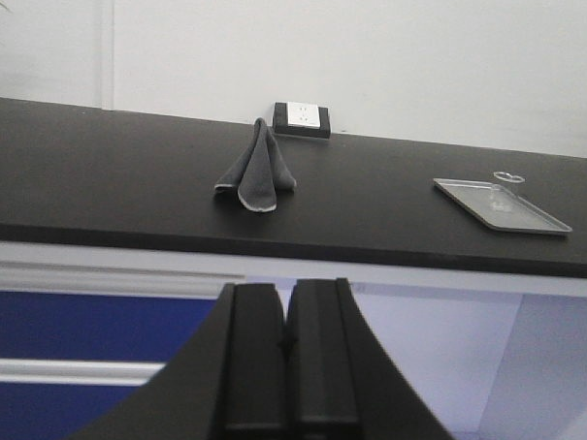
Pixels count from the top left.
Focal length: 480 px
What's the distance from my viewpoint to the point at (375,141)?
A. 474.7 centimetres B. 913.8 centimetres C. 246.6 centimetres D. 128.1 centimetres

D

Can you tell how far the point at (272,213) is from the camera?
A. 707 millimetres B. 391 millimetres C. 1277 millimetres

A

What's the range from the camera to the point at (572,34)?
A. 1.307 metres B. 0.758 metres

A

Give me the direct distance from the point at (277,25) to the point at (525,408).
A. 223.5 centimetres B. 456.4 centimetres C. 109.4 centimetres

C

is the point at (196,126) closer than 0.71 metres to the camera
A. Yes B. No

B

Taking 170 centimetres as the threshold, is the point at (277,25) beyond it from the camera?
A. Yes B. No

B

